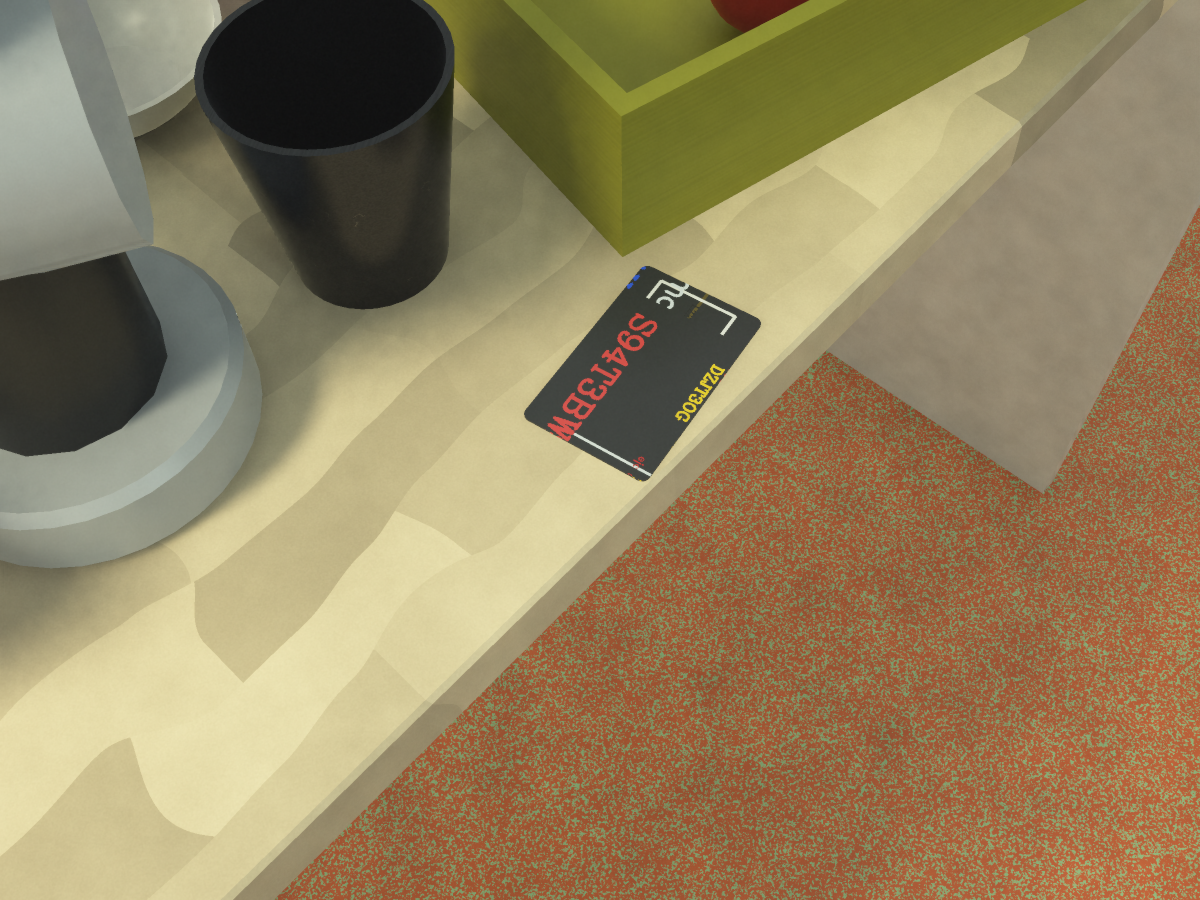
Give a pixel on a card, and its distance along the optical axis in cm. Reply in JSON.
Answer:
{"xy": [643, 372], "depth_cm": 49.1}

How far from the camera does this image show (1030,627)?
1300 mm

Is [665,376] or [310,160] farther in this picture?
[665,376]

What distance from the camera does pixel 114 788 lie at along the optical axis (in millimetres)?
410

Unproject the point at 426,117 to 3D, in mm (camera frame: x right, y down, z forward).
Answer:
(-58, -110, 434)

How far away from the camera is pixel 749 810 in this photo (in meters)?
1.208

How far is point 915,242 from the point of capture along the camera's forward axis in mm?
538

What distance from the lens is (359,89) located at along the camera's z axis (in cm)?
50.2

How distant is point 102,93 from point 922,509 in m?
1.124

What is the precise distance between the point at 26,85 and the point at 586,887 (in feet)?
3.240

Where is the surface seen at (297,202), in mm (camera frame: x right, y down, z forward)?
(-104, -85, 448)

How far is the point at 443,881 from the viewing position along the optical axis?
1.179m

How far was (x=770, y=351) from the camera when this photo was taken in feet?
1.627

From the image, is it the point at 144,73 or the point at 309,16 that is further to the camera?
the point at 144,73

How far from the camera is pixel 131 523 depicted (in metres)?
0.437

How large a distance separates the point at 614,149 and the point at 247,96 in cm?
13.5

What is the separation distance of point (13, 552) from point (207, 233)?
0.520ft

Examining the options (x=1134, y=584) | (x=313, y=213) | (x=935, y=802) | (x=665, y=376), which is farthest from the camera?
(x=1134, y=584)
